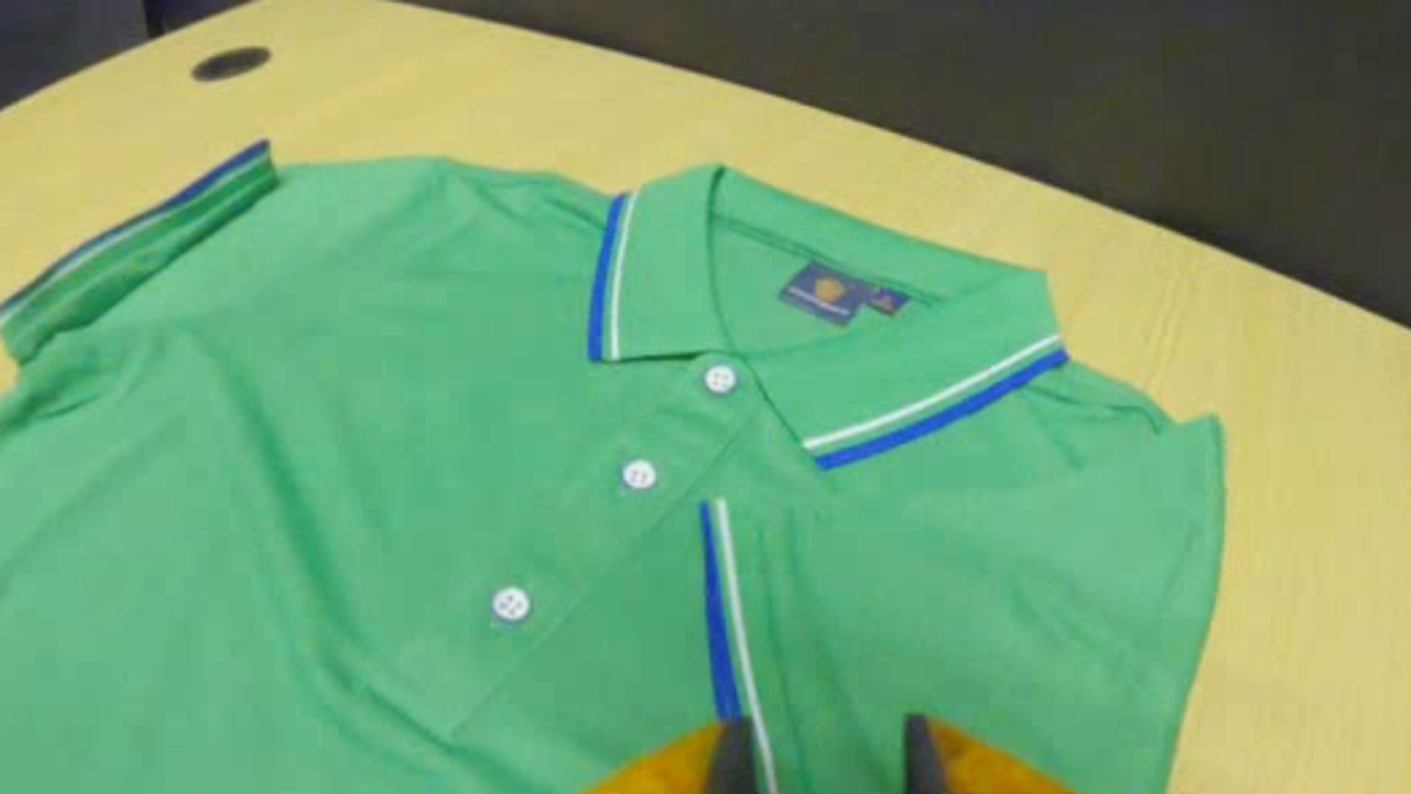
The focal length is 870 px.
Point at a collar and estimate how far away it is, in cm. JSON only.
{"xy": [870, 386], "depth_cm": 27.2}
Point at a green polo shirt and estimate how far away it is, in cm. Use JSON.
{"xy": [483, 467], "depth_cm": 22.2}
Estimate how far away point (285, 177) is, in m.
0.329
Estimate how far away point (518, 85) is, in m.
0.439
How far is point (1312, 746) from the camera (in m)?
0.180
